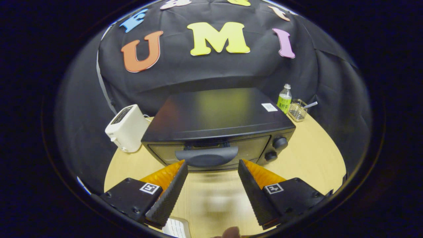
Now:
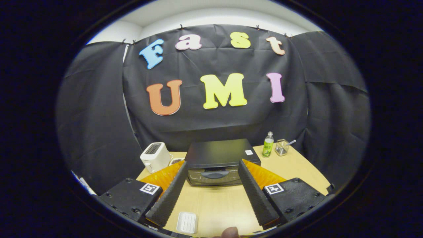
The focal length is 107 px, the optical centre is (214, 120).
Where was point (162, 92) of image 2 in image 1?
[138, 47]
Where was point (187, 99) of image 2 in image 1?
[169, 48]
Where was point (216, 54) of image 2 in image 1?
[209, 6]
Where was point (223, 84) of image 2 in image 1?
[218, 30]
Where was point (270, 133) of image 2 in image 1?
[287, 85]
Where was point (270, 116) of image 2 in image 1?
[278, 71]
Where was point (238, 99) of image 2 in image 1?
[238, 46]
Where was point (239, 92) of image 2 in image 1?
[239, 39]
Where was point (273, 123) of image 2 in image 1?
[281, 81]
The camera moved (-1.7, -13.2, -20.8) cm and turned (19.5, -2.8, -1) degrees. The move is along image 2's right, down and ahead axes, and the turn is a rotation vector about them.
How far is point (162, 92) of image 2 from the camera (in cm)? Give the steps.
Match in image 1: (138, 47)
Lens distortion: too large to triangulate
Depth ≈ 77.0 cm
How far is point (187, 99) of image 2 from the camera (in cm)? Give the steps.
Match in image 1: (169, 48)
Lens distortion: too large to triangulate
Depth ≈ 79.8 cm
